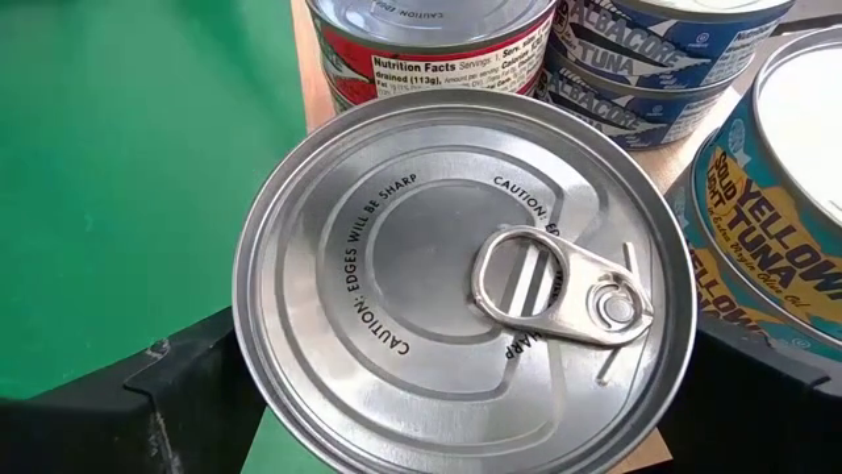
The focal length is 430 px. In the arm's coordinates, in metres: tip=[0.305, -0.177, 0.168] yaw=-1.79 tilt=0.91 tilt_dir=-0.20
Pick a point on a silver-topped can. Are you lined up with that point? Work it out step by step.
Silver-topped can: at (462, 277)
Where the gripper would land if it went straight down: (462, 310)
Gap right in the picture ≈ -0.001 m
Gap up in the picture ≈ -0.001 m
Picture right, in the arm's axes = (cos(yaw), sin(yaw)) = (cos(-1.79), sin(-1.79)) = (-0.217, -0.976)
Picture up, in the arm's axes = (-sin(yaw), cos(yaw)) = (0.976, -0.217)
Move = gap right × picture right + gap up × picture up = -0.001 × (-0.217, -0.976) + (-0.001) × (0.976, -0.217) = (-0.001, 0.001) m
New position = tip + move = (0.305, -0.177) + (-0.001, 0.001) = (0.304, -0.176) m
Length of the move = √((-0.001)² + 0.001²) = 0.001 m
Lined up (within 0.02 m)? 0.001 < 0.02, so yes
